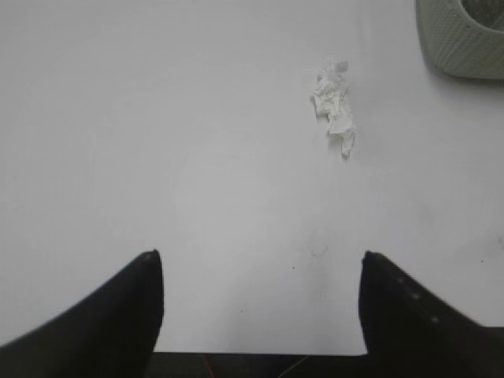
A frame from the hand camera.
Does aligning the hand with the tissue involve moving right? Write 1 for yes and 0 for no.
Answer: 1
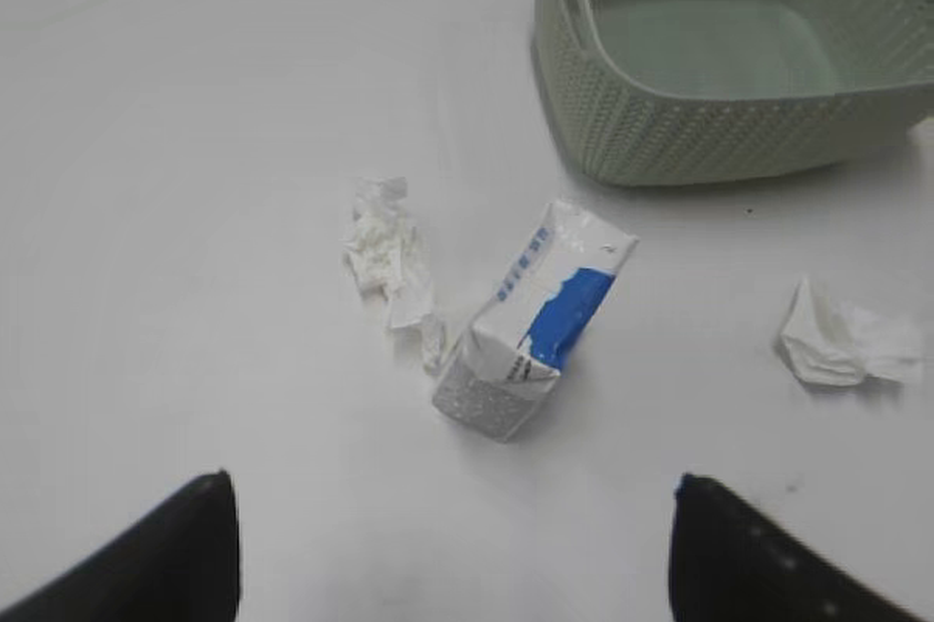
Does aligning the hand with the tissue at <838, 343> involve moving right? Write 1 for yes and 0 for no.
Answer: 1
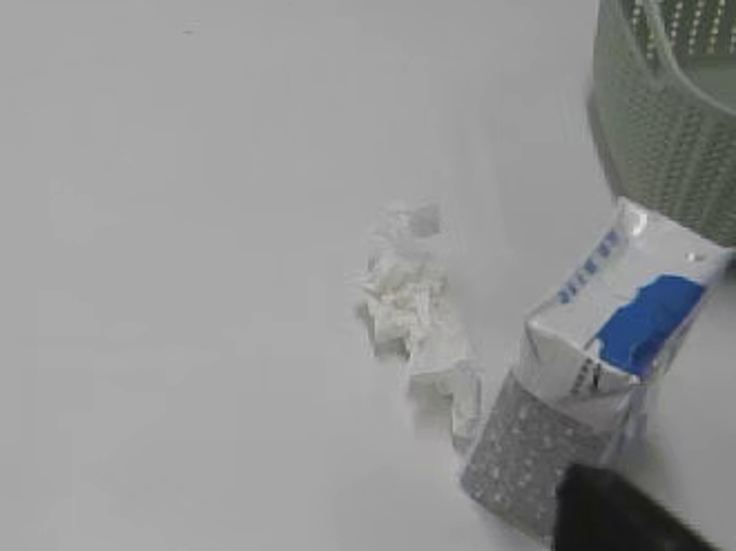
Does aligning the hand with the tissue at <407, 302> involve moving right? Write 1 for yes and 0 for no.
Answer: 1
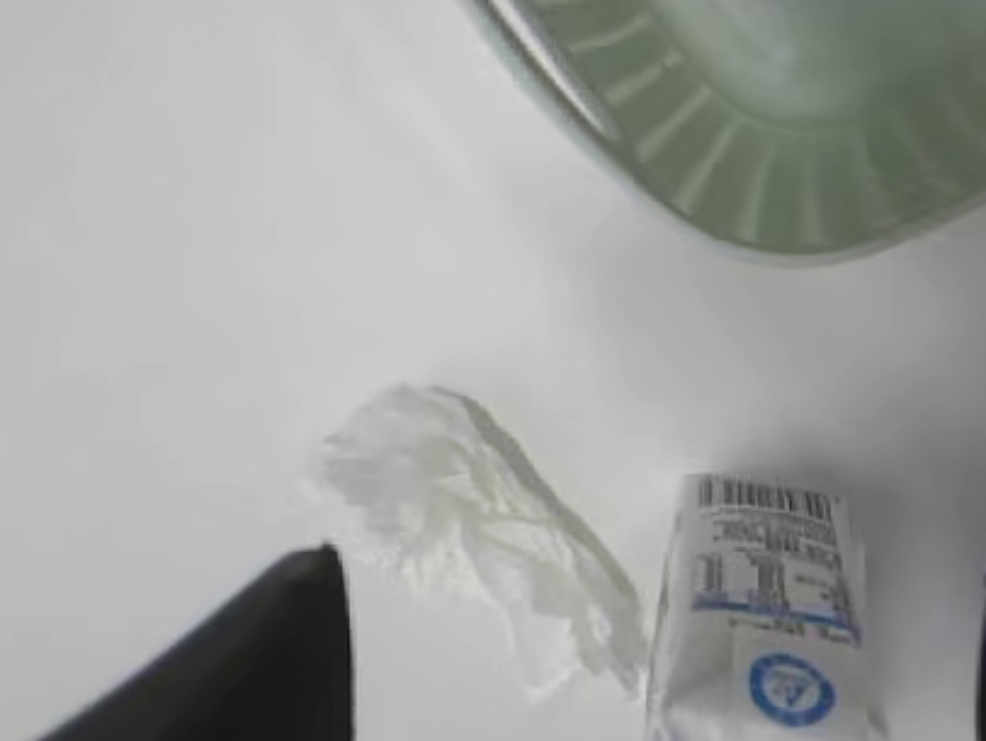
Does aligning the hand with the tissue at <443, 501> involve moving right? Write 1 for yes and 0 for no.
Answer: 0
